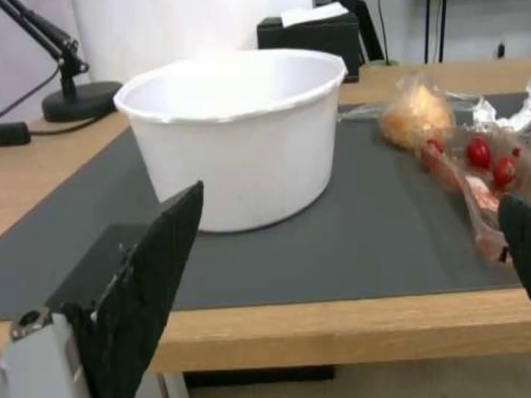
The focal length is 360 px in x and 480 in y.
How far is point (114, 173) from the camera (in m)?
0.45
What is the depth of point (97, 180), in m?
0.44
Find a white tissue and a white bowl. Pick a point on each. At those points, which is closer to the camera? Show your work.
White tissue: at (293, 16), depth: about 70.3 cm
White bowl: at (241, 121), depth: about 28.7 cm
Compare the depths: 28.7 < 70.3
Closer to the camera: white bowl
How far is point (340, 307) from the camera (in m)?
0.26
